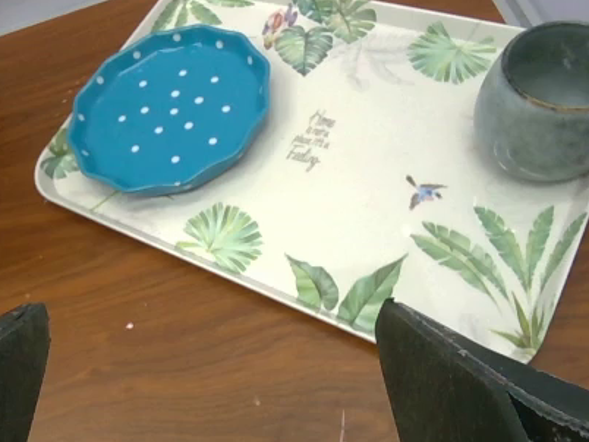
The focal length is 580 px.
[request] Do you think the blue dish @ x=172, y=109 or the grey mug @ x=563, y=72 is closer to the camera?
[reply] grey mug
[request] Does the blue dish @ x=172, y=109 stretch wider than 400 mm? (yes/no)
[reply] No.
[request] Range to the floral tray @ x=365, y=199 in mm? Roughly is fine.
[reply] 454
